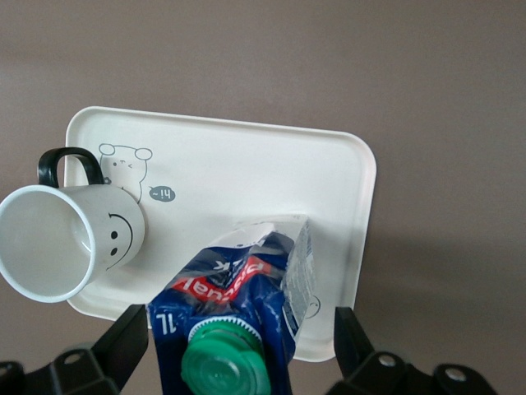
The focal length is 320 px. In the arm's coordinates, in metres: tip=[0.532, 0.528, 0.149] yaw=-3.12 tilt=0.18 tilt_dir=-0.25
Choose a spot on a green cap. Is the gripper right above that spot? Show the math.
Green cap: at (223, 362)
Going straight down, the gripper lands at: (244, 314)
Offset right in the picture: about 0.005 m (as if seen from straight overhead; perspective puts the point's pixel left of the landing spot)
Offset up in the picture: about 0.007 m (as if seen from straight overhead; perspective puts the point's pixel below the landing spot)
Picture right, in the arm's axes = (cos(yaw), sin(yaw)) = (cos(-3.12), sin(-3.12)) = (-1.000, -0.022)
Picture up, in the arm's axes = (-sin(yaw), cos(yaw)) = (0.022, -1.000)
Move = offset right * picture right + offset up * picture up = 0.005 * (-1.000, -0.022) + 0.007 * (0.022, -1.000) = (-0.005, -0.007) m
New position = tip + move = (0.532, 0.528) + (-0.005, -0.007) = (0.527, 0.521) m
Length of the move = sqrt((-0.005)^2 + (-0.007)^2) = 0.009 m
Lined up (within 0.02 m)? 0.009 < 0.02, so yes
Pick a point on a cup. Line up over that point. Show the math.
Cup: at (68, 234)
Going straight down, the gripper lands at: (244, 314)
Offset right in the picture: about -0.208 m
Offset up in the picture: about 0.015 m
Picture right, in the arm's axes = (cos(yaw), sin(yaw)) = (cos(-3.12), sin(-3.12)) = (-1.000, -0.022)
Picture up, in the arm's axes = (-sin(yaw), cos(yaw)) = (0.022, -1.000)
Move = offset right * picture right + offset up * picture up = -0.208 * (-1.000, -0.022) + 0.015 * (0.022, -1.000) = (0.208, -0.010) m
New position = tip + move = (0.532, 0.528) + (0.208, -0.010) = (0.740, 0.518) m
Length of the move = sqrt(0.208^2 + (-0.010)^2) = 0.208 m
Already lined up (within 0.02 m)? 0.208 >= 0.02, so no
